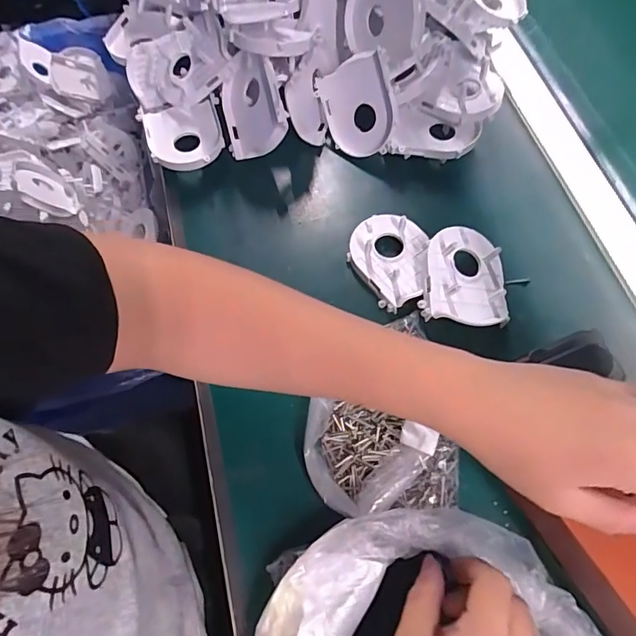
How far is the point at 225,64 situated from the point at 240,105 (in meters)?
0.03

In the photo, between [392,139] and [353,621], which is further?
[392,139]

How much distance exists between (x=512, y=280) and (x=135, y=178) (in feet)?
1.82

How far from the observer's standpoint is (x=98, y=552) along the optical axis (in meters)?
0.23

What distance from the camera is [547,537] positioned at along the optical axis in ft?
0.95

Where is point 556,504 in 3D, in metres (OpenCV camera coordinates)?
(0.118, 0.092, 0.230)

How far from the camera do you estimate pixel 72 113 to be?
0.67 metres

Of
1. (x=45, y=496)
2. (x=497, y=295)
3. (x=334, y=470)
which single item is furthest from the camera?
(x=497, y=295)

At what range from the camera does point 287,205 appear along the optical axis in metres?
0.42

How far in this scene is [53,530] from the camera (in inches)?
8.24

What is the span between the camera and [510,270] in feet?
1.25

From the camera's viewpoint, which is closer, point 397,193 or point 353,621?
point 353,621

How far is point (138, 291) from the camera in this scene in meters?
0.26

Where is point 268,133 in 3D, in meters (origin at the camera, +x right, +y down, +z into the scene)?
(-0.042, -0.156, 0.394)

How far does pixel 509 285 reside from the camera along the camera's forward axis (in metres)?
0.38

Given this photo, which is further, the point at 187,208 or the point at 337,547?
the point at 187,208

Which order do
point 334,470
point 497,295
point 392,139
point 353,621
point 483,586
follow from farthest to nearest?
1. point 392,139
2. point 497,295
3. point 334,470
4. point 353,621
5. point 483,586

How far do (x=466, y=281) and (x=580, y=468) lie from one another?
165mm

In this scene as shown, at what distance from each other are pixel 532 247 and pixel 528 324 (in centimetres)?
6.8

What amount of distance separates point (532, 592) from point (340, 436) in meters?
0.14

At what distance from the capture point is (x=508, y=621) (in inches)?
8.70

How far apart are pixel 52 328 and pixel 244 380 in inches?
4.23

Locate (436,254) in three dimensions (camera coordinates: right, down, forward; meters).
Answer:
(0.091, -0.049, 0.357)
